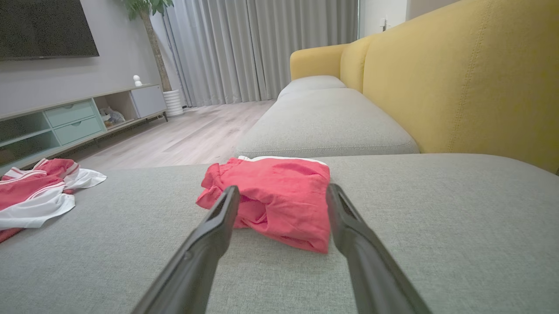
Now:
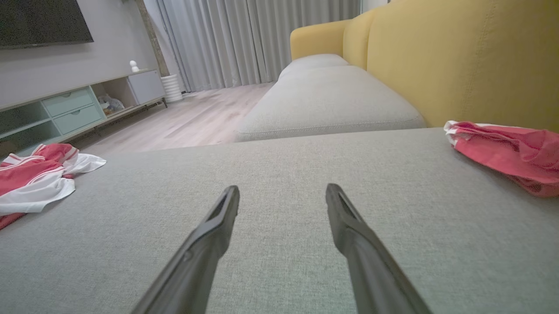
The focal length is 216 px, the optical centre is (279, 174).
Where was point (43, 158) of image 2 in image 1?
[45, 172]
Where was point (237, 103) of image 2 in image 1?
[236, 119]
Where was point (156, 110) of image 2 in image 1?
[156, 123]
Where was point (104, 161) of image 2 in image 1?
[104, 177]
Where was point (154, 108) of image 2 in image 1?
[155, 121]
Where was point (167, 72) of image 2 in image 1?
[170, 87]
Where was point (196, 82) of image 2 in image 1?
[197, 97]
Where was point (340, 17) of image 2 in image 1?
[338, 39]
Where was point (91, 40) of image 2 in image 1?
[96, 54]
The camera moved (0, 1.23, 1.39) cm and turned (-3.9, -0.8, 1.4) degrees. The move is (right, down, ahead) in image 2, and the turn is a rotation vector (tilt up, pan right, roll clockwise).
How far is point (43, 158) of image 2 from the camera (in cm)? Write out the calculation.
In image 1: (45, 172)
Lens distortion: too large to triangulate
Estimated depth ≈ 40.8 cm
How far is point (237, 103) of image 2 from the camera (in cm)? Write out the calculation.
In image 1: (236, 119)
Lens distortion: small
Corrected for the turn = (236, 119) rotated by (3.9, 0.8, -1.4) degrees = (237, 104)
Shift in y = 104 − 103 = 1 px, too small to triangulate
Estimated depth ≈ 250.0 cm
